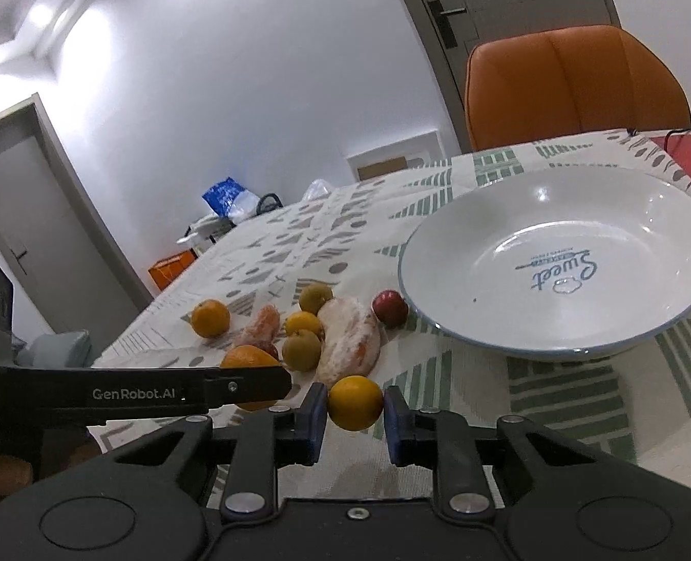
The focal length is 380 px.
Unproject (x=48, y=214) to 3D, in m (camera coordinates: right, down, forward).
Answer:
(-2.103, -0.497, 2.081)

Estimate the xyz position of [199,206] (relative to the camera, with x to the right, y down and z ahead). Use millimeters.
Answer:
(-912, -469, 2245)

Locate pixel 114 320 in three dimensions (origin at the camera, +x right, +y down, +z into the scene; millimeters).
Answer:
(-1731, 274, 2485)

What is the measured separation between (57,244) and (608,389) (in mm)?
2940

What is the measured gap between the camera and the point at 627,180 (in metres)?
0.219

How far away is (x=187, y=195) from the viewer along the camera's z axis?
2.227m

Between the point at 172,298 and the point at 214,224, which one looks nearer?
the point at 172,298

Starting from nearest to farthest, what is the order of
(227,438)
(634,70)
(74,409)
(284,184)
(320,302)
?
(227,438) < (74,409) < (320,302) < (634,70) < (284,184)

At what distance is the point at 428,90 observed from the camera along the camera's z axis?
4.944 ft

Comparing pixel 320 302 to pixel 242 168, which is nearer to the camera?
pixel 320 302

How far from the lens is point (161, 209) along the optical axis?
2.351 metres

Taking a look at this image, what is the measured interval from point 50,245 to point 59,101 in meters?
1.112

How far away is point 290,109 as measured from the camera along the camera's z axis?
5.714 ft

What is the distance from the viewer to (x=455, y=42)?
134.1 centimetres

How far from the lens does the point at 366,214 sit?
1.457ft

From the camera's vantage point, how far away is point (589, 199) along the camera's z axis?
0.244m

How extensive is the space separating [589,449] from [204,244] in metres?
2.374

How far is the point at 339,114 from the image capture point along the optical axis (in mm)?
1694

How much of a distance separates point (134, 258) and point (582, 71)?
292.8 cm

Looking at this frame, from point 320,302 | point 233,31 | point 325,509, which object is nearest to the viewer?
point 325,509

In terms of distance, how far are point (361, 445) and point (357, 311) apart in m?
0.094

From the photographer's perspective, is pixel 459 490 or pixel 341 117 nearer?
pixel 459 490

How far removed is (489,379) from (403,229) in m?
0.210
